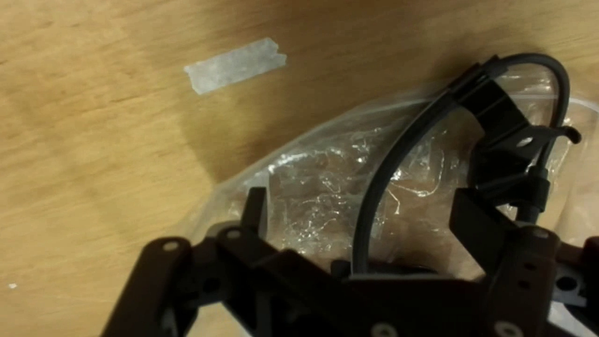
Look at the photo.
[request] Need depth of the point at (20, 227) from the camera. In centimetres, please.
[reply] 19.6
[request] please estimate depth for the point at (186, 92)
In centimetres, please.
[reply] 15.3
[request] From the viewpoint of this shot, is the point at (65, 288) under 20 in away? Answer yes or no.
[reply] yes
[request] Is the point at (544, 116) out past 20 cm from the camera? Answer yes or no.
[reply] no
